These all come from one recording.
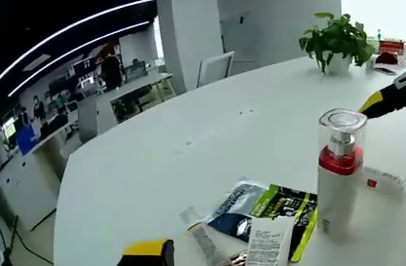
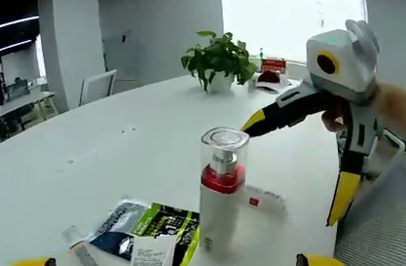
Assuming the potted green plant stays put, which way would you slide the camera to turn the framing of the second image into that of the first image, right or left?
left

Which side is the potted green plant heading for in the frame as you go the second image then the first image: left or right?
right

